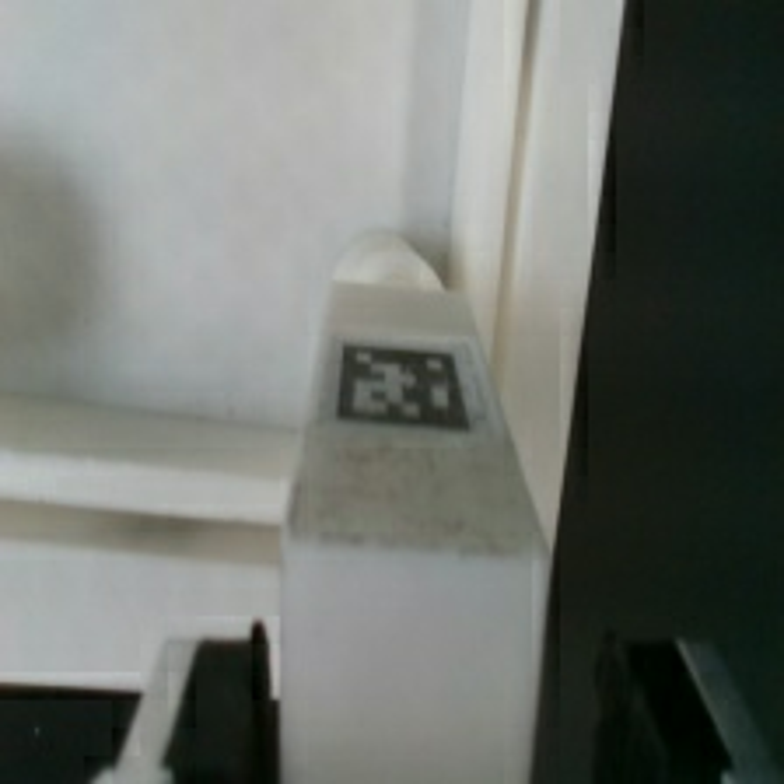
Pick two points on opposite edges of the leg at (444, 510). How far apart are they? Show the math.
True size ~ 3.0 cm
Endpoints: (288, 510), (533, 510)
Size in the image = 533 - 288 = 245 px
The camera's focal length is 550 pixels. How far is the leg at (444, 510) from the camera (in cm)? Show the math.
Depth = focal length * true size / size in the image = 550 * 3.0 / 245 = 6.7 cm
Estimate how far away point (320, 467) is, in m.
0.070
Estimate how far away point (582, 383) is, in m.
0.177
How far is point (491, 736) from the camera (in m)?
0.066
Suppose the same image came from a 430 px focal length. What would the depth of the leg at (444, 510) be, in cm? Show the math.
Depth = focal length * true size / size in the image = 430 * 3.0 / 245 = 5.3 cm
